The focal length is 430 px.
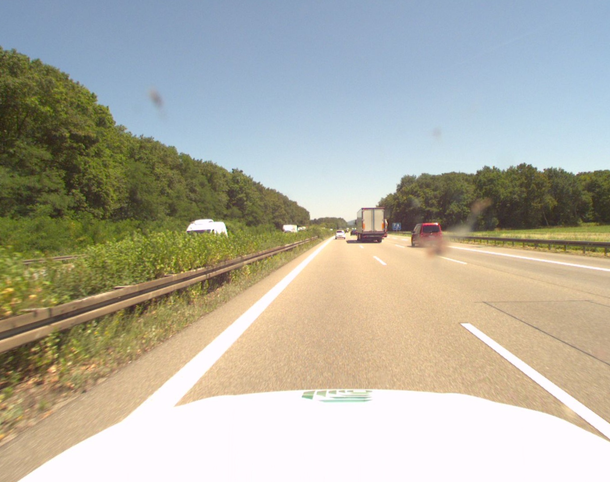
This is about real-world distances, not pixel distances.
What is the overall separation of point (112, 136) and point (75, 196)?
797 inches

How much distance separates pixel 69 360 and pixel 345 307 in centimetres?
472

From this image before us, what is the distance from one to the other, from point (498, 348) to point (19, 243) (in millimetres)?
39083

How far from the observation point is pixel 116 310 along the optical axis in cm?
656

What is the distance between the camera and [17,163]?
45855 millimetres

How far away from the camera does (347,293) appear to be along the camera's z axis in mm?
10307

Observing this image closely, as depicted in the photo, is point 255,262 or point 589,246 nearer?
point 255,262

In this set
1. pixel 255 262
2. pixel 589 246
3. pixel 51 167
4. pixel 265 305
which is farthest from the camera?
pixel 51 167

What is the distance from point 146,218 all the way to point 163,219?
11984mm

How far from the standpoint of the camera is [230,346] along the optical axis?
586cm

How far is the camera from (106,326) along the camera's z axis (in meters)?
5.77

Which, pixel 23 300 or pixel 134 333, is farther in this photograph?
pixel 134 333

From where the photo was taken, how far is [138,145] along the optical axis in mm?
79792

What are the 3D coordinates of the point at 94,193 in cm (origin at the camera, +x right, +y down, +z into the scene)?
(-2632, -591, 5616)

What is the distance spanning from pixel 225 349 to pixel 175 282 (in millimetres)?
3178

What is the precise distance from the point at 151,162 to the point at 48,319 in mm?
79278

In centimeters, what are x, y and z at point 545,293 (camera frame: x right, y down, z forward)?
(551, 117, 963)

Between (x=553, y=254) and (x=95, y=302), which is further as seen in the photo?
(x=553, y=254)

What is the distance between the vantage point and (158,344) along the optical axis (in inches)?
238

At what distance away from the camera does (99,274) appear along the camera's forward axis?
22.1ft

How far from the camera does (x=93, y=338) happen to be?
18.1ft

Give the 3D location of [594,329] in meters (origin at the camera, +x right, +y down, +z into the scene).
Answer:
(4.21, 1.27, 6.10)

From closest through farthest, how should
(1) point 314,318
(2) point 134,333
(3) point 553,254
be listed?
(2) point 134,333 → (1) point 314,318 → (3) point 553,254
